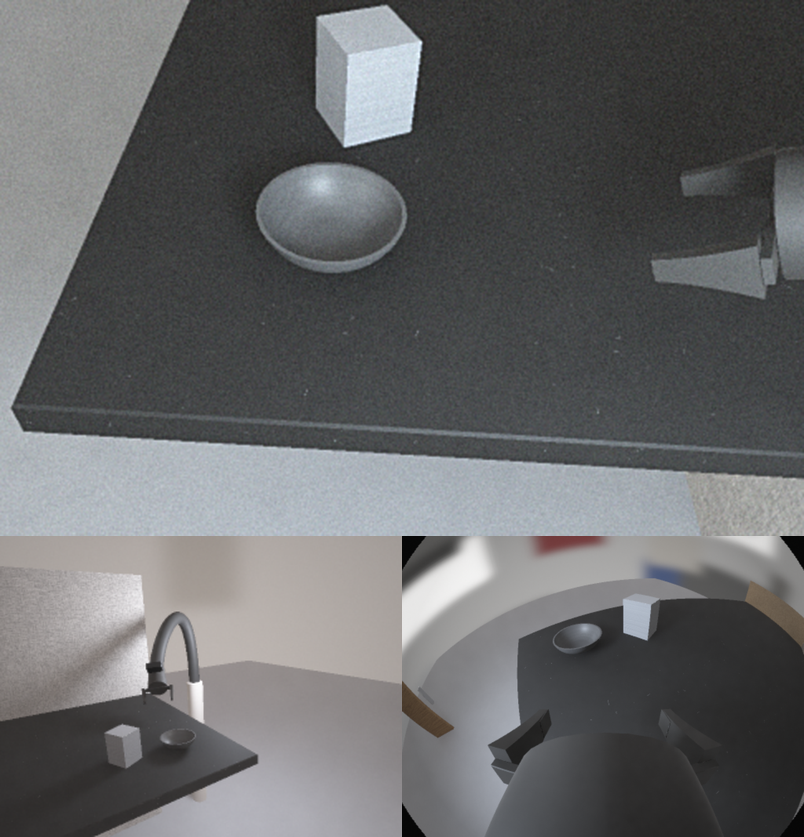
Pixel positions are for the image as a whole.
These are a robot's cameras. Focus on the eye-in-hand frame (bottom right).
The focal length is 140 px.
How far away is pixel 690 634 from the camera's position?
315 mm

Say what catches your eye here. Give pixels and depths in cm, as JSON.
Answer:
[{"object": "block", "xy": [641, 615], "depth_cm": 26.6}, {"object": "bowl", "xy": [577, 638], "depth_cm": 32.0}]

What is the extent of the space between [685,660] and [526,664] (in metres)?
0.334

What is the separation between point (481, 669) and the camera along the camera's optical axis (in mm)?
1572

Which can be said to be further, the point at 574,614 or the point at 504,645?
the point at 574,614

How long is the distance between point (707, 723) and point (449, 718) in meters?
2.336

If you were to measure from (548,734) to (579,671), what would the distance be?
123 mm

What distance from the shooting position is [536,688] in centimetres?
24.1

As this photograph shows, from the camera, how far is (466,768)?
2.363ft

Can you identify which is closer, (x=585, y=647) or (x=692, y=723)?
(x=692, y=723)

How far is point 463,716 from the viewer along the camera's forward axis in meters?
1.079

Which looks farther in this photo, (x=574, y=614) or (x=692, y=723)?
(x=574, y=614)

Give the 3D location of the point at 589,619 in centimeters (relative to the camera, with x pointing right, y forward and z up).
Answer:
(-4.0, 39.2, 19.7)

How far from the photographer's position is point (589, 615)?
0.416 meters

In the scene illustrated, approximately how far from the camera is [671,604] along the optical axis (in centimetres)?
45.7

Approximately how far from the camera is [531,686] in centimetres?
24.4

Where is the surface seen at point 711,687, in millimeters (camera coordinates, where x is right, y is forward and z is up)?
(195, 208, -2)

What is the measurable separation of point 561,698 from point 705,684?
9.84 inches
